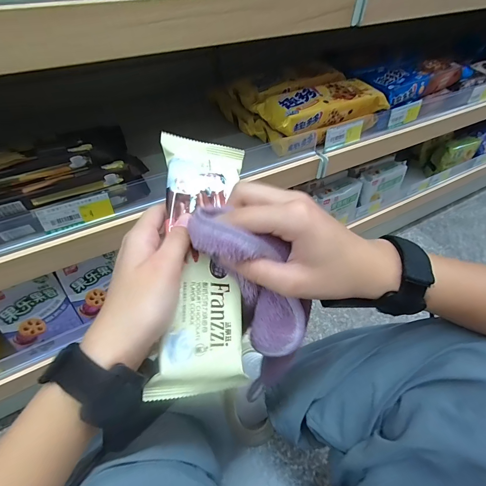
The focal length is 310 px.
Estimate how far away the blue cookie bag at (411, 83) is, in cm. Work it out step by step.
Endpoints: (365, 82), (471, 68)
Real size ≈ 21.0 cm
Size in the image = √((471 - 365)² + (82 - 68)²) = 107 px
Distance = focal length · real size / size in the image = 310 · 21.0 / 107 = 60.8 cm
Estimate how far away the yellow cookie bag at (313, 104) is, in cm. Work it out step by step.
Endpoints: (264, 120), (381, 91)
Real size ≈ 20.1 cm
Size in the image = √((381 - 264)² + (120 - 91)²) = 121 px
Distance = focal length · real size / size in the image = 310 · 20.1 / 121 = 51.5 cm
